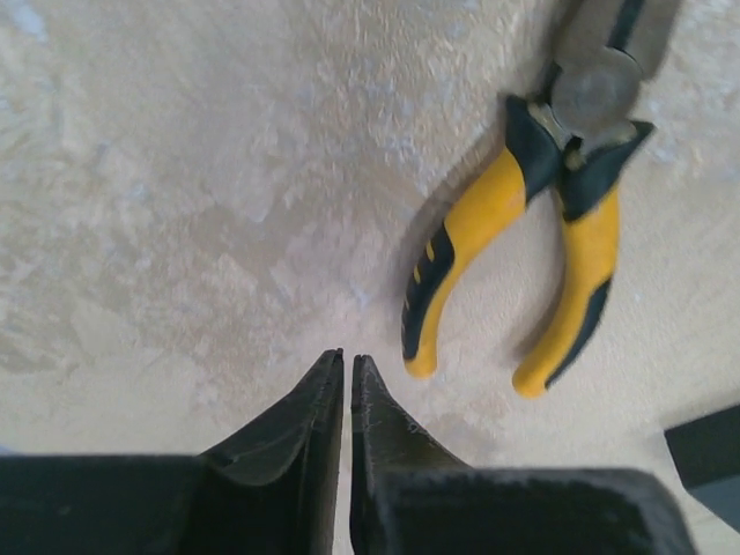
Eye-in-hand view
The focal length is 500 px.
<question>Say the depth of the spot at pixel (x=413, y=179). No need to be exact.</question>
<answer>0.14 meters.</answer>
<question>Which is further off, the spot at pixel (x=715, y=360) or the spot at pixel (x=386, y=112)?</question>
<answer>The spot at pixel (x=715, y=360).</answer>
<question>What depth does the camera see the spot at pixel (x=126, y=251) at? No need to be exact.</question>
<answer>0.17 meters.</answer>
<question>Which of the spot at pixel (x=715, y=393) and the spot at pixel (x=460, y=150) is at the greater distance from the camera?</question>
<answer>The spot at pixel (x=715, y=393).</answer>
